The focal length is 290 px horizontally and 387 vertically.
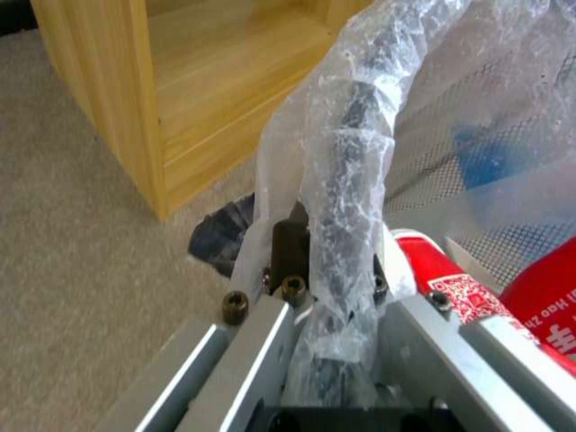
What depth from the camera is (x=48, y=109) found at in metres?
0.565

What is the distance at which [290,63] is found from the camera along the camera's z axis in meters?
0.657

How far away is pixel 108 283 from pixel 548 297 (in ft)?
1.585

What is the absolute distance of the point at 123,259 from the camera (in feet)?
1.472

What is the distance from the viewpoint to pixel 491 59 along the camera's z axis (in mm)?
175

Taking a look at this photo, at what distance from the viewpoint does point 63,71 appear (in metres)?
0.575

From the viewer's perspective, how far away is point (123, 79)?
375 millimetres

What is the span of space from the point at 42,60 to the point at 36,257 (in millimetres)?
402

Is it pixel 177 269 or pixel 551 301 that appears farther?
pixel 177 269

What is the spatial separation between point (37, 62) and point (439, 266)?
2.683ft

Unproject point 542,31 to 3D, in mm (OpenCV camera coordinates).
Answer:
(147, -80, 165)

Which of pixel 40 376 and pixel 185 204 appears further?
pixel 185 204

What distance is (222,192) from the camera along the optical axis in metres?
0.549

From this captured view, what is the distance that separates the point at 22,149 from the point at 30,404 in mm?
349

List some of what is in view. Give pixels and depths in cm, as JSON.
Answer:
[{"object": "red wrapper", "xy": [456, 288], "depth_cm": 17.5}]

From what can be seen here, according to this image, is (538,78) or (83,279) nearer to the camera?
(538,78)

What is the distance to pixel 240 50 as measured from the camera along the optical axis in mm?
630

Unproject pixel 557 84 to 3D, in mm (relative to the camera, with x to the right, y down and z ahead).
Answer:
(163, -60, 174)
